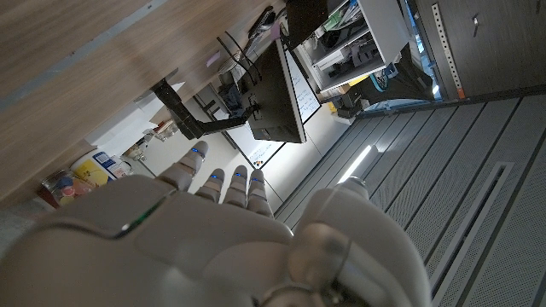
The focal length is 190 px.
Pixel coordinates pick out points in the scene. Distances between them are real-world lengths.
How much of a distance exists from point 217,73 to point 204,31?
29.01 inches

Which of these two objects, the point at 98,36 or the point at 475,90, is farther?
the point at 475,90

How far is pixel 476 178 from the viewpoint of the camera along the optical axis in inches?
53.40

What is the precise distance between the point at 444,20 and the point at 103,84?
238.9 cm

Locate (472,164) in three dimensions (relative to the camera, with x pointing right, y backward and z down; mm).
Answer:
(1550, -1444, 43)

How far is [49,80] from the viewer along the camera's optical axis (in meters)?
0.23

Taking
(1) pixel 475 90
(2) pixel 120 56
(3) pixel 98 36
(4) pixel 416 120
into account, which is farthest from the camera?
(4) pixel 416 120

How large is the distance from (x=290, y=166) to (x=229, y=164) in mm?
832

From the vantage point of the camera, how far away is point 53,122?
30.2cm

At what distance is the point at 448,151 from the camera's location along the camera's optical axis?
1.64 metres

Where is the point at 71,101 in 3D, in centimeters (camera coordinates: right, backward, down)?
(-30.5, -29.1, -8.1)

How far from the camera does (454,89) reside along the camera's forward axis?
188.6cm

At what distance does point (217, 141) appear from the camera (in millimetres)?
2154

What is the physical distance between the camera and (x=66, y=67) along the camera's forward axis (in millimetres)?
231

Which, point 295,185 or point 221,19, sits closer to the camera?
point 221,19

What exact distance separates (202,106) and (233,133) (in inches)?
15.64

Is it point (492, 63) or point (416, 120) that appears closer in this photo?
point (492, 63)

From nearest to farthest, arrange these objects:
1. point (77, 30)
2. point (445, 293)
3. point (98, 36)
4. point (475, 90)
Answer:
point (77, 30)
point (98, 36)
point (445, 293)
point (475, 90)

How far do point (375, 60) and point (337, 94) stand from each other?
55.0 centimetres

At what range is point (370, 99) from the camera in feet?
8.00

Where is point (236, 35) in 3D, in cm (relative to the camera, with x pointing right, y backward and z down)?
(-12.5, -72.5, -43.5)

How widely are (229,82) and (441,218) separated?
1.76m

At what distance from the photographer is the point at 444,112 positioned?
199.0 centimetres
